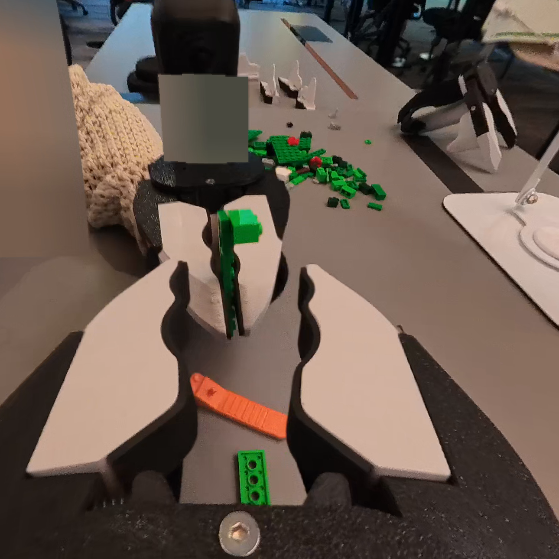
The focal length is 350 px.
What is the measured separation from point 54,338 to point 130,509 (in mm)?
240

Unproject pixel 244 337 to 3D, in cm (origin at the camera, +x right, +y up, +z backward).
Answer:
(-3.0, -4.6, -26.5)

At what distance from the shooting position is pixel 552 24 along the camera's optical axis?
0.327 m

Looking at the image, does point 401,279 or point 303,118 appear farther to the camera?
point 303,118

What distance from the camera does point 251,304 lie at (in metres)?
0.154

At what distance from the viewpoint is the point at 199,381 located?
22.3 centimetres

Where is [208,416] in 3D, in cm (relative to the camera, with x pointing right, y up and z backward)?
(-4.8, -9.0, -21.8)

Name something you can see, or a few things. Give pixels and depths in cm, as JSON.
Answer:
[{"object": "orange brick separator", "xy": [239, 412], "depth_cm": 21.6}, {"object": "small green plate", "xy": [253, 478], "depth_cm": 19.5}, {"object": "booklet stand", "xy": [547, 259], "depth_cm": 37.9}]

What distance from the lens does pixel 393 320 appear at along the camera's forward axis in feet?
0.989

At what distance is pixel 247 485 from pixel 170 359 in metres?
0.148

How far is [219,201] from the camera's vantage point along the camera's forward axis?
0.709 feet

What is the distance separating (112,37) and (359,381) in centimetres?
121.9

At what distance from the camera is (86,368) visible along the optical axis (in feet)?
0.246

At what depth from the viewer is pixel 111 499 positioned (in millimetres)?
59

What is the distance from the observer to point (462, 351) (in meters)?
0.288

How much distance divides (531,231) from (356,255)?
0.206 m
